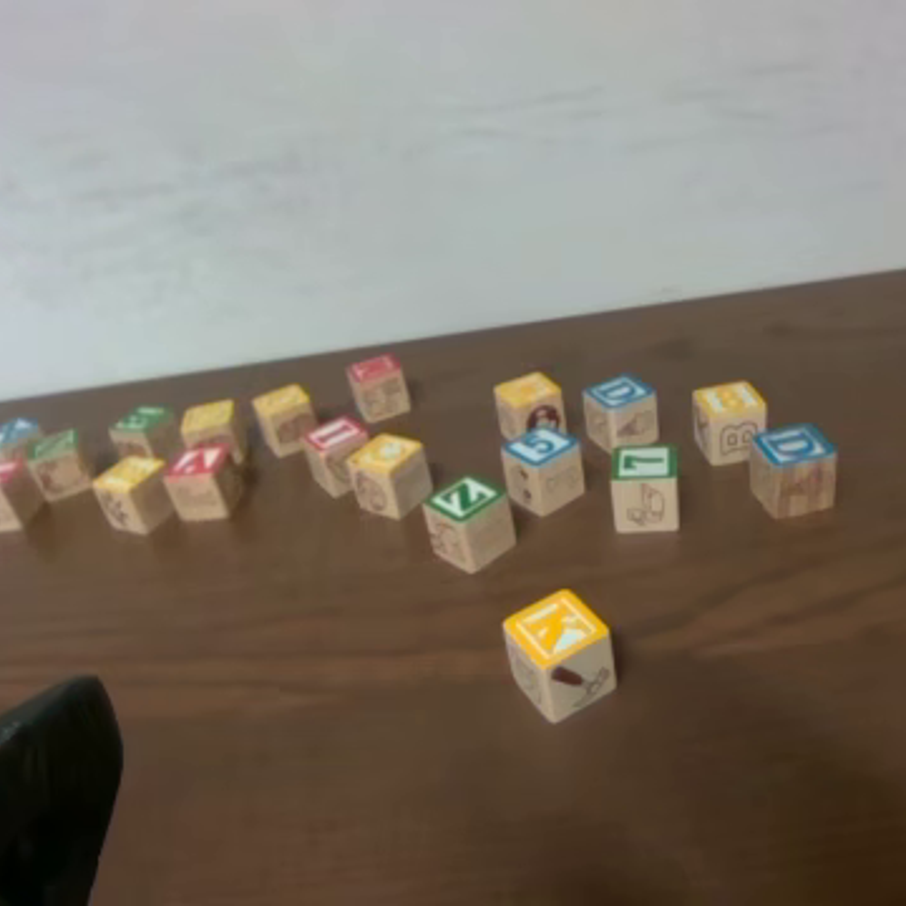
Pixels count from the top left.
Q: How far is the fingertip position from the green-edged block at (x=466, y=494)? Tell me briefly.
A: approx 28.9 cm
Q: How far is the fingertip position from the yellow block at (x=557, y=627)? Tell me briefly.
A: approx 21.0 cm
